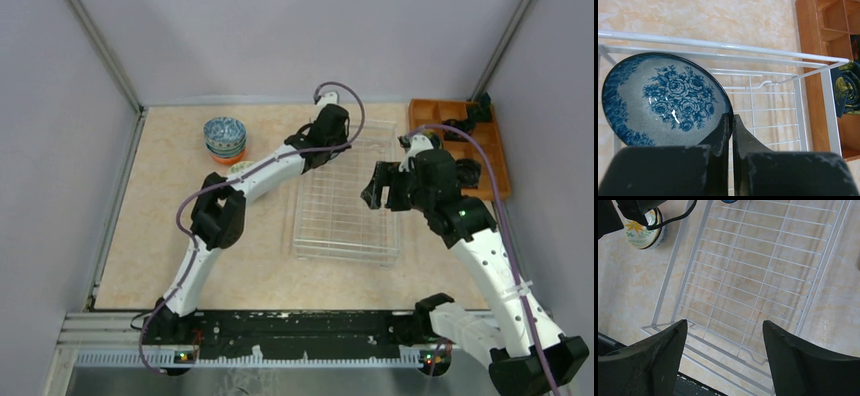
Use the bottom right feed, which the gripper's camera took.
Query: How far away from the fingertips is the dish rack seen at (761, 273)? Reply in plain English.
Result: Looks like 237 millimetres.
